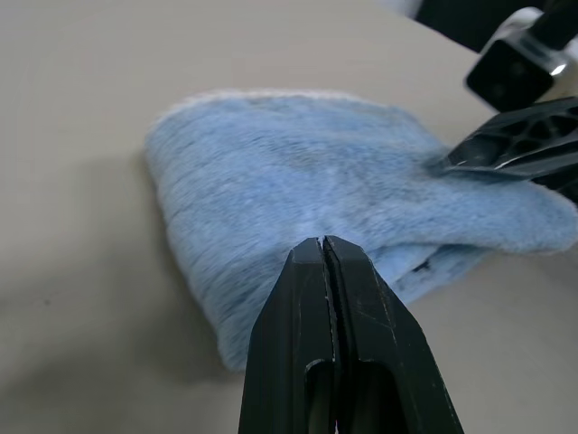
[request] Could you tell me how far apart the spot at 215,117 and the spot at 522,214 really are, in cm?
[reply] 13.2
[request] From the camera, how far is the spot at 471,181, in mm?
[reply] 151
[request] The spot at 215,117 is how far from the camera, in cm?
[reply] 15.4
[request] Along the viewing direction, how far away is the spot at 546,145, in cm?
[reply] 14.9
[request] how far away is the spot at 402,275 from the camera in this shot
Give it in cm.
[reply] 13.1
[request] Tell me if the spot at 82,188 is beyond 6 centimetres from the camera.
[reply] yes
